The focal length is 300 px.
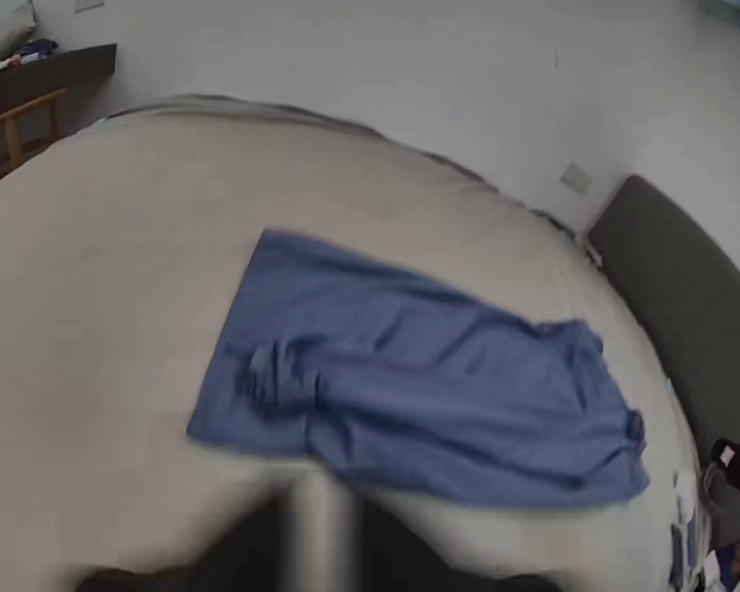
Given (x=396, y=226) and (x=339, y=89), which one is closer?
(x=396, y=226)

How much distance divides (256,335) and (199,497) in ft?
0.46

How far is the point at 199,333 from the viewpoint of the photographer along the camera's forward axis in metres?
0.23

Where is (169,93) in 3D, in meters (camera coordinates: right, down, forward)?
(-0.698, -0.807, 0.824)

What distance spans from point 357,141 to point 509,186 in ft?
2.53

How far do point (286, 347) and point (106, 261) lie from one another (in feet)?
0.73

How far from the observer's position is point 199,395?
0.620 ft

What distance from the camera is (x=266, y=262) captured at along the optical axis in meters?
0.32

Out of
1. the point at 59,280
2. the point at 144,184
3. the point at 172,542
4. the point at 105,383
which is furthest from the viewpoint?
the point at 144,184

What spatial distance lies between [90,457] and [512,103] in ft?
4.73

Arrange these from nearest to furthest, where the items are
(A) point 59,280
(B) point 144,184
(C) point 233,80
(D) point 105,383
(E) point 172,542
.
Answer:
1. (E) point 172,542
2. (D) point 105,383
3. (A) point 59,280
4. (B) point 144,184
5. (C) point 233,80

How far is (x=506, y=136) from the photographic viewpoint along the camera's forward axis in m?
1.08

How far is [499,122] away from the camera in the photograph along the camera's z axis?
104.6 centimetres

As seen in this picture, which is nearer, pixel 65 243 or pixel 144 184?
pixel 65 243

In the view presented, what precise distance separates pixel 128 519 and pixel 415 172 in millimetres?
864

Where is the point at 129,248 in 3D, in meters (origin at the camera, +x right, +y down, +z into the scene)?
(-0.258, -0.063, 0.263)

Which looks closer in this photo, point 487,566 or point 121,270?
point 487,566

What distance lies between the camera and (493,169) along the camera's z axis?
1.19 metres

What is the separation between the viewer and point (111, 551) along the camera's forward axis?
0.09 meters

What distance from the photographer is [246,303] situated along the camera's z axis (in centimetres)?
26.8

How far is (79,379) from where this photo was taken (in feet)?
0.50

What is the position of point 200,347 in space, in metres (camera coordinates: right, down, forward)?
(-0.138, 0.039, 0.220)

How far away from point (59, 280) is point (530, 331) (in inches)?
23.75
